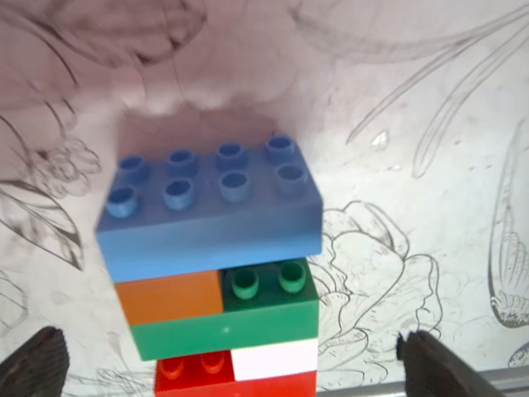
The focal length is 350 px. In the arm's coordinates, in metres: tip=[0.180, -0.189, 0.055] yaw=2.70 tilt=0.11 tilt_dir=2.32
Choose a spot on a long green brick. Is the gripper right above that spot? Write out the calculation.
Long green brick: pixel (278, 316)
Where the gripper would land: (230, 280)
Error right in the picture ~ 0.016 m
Error up in the picture ~ -0.012 m
Picture right, in the arm's axes = (cos(yaw), sin(yaw)) = (cos(2.70), sin(2.70)) = (-0.904, 0.427)
Picture up, in the arm's axes = (-sin(yaw), cos(yaw)) = (-0.427, -0.904)
Move = error right * picture right + error up * picture up = 0.016 * (-0.904, 0.427) + (-0.012) * (-0.427, -0.904) = (-0.009, 0.018) m
New position = tip + move = (0.180, -0.189) + (-0.009, 0.018) = (0.171, -0.171) m
Length of the move = sqrt((-0.009)**2 + 0.018**2) = 0.02012 m
Lined up (within 0.02 m)? 0.02012 >= 0.02, so no
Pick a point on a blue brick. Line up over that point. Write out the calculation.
Blue brick: pixel (154, 241)
Where the gripper would land: (230, 280)
Error right in the picture ~ -0.022 m
Error up in the picture ~ 0.021 m
Picture right, in the arm's axes = (cos(yaw), sin(yaw)) = (cos(2.70), sin(2.70)) = (-0.904, 0.427)
Picture up, in the arm's axes = (-sin(yaw), cos(yaw)) = (-0.427, -0.904)
Move = error right * picture right + error up * picture up = -0.022 * (-0.904, 0.427) + 0.021 * (-0.427, -0.904) = (0.011, -0.028) m
New position = tip + move = (0.180, -0.189) + (0.011, -0.028) = (0.191, -0.217) m
Length of the move = sqrt(0.011**2 + (-0.028)**2) = 0.030 m
Already lined up (within 0.02 m)? 0.030 >= 0.02, so no
